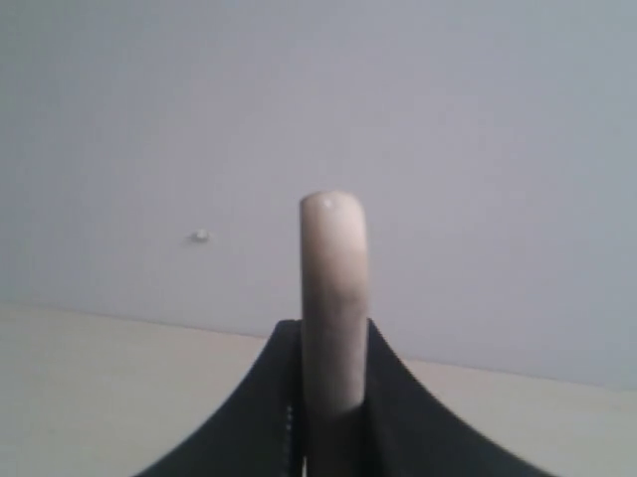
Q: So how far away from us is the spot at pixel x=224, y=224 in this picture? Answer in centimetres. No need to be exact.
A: Around 58 cm.
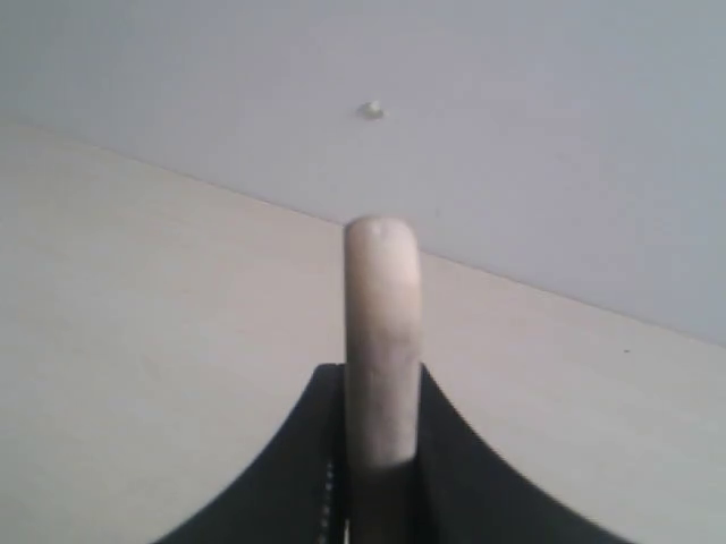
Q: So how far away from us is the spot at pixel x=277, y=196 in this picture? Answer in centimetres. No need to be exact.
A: Around 61 cm.
